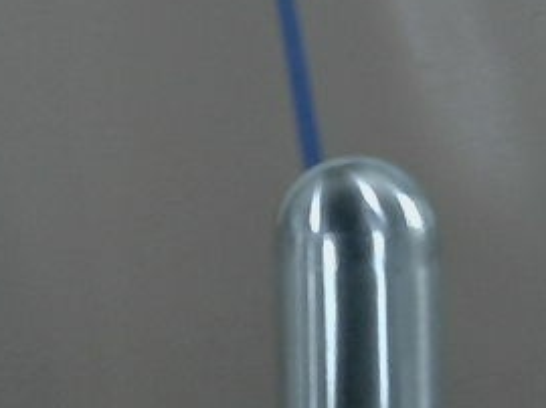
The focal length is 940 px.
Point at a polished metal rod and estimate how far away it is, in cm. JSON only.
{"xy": [356, 366], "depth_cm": 11.2}
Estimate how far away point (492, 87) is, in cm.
44.7
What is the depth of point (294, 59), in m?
0.469
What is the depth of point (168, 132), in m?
0.460
